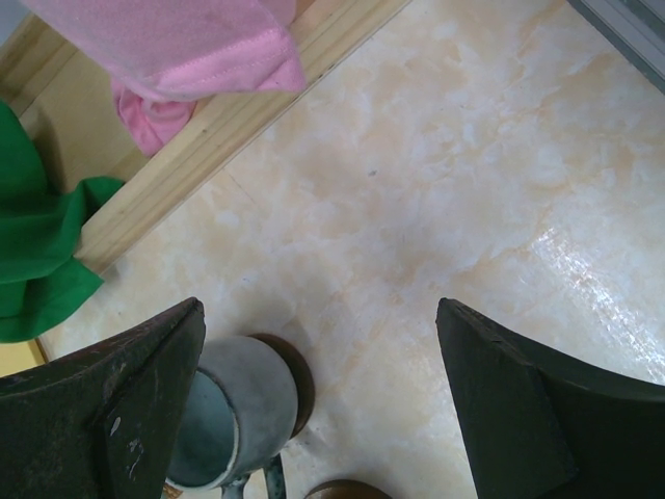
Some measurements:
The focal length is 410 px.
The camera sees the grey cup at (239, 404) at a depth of 9.6in.
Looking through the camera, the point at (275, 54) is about 4.8in away.
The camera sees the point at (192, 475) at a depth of 10.4in.
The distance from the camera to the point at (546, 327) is 10.5in.
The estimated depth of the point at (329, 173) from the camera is 12.8in.
